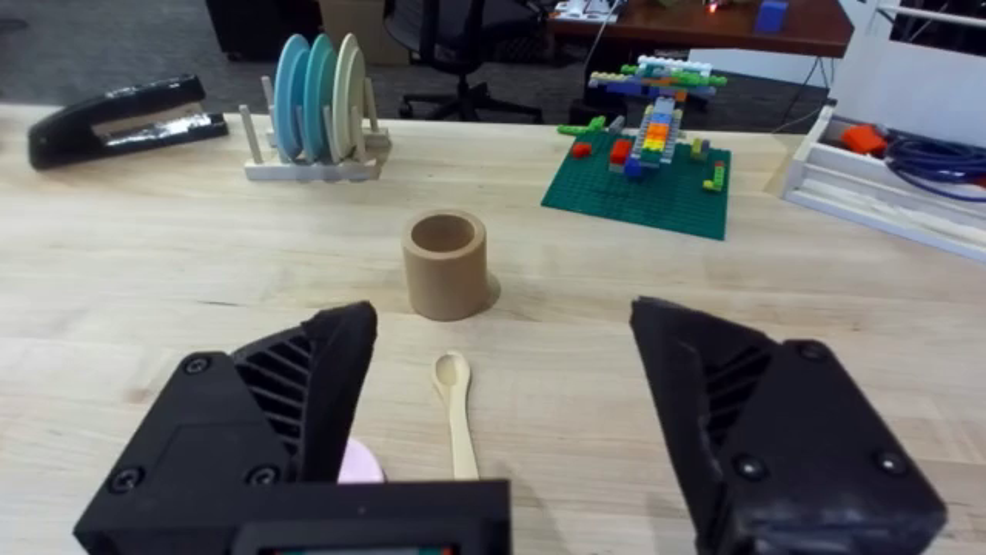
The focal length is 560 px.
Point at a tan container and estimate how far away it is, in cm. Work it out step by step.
Location: (450, 293)
Edge pixels: (441, 209), (452, 320)
Apparent span = √((452 - 441)² + (320 - 209)²) = 112 px
Real span ≈ 7.9 cm
Depth = focal length × real span / apparent span = 560 × 7.9 / 112 = 39.5 cm
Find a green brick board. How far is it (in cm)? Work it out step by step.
Location: (663, 201)
Edge pixels: (558, 170), (727, 195)
Apparent span = √((727 - 558)² + (195 - 170)²) = 171 px
Real span ≈ 15.9 cm
Depth = focal length × real span / apparent span = 560 × 15.9 / 171 = 52.1 cm
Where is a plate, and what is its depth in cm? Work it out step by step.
Location: (293, 67)
Edge pixels: (284, 156), (294, 36)
Apparent span = √((294 - 284)² + (156 - 36)²) = 120 px
Real span ≈ 10.6 cm
Depth = focal length × real span / apparent span = 560 × 10.6 / 120 = 49.5 cm
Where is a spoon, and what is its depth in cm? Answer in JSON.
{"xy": [453, 375], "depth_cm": 36.4}
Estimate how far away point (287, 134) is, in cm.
50.5
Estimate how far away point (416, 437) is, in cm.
33.0
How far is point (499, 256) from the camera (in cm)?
45.8
